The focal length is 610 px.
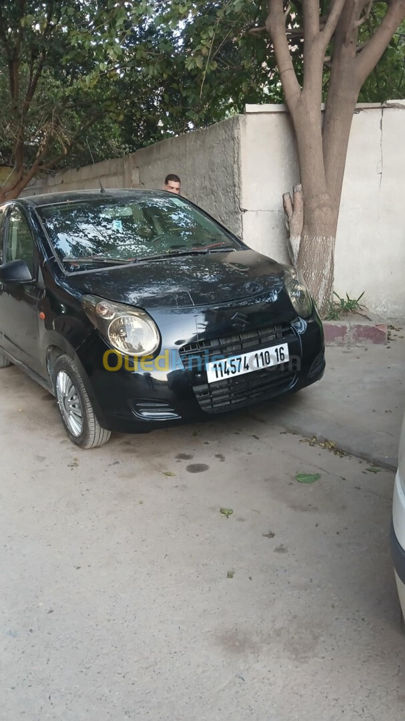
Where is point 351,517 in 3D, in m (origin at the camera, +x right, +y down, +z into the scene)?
(0.73, 0.77, 3.02)

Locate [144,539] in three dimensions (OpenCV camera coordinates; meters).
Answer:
(-0.28, 0.86, 2.94)

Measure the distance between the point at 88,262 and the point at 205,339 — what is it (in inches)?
41.7

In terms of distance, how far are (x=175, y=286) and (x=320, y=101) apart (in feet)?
11.7

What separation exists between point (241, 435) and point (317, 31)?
4.38 m

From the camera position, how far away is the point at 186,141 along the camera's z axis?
7574 mm

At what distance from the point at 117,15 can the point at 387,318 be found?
167 inches

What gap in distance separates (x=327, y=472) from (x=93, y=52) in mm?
7094

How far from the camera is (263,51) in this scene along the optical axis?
7656 millimetres

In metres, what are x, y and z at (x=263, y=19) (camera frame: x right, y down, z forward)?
(0.71, -4.01, 7.20)

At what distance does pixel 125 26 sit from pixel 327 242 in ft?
13.0

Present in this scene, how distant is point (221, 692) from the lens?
6.59 feet

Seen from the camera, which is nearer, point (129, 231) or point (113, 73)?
point (129, 231)

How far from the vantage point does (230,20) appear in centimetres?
679

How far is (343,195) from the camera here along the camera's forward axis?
6652 millimetres

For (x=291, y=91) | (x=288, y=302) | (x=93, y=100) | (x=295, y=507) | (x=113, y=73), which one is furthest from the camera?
(x=93, y=100)

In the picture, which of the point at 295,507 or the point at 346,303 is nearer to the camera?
the point at 295,507

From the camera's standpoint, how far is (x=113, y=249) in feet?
13.7

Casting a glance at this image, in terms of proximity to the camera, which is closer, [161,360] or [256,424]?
[161,360]

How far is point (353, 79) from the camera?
622 centimetres

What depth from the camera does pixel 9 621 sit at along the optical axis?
241cm

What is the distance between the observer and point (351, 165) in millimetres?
6598

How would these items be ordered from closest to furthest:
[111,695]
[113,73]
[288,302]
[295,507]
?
[111,695], [295,507], [288,302], [113,73]
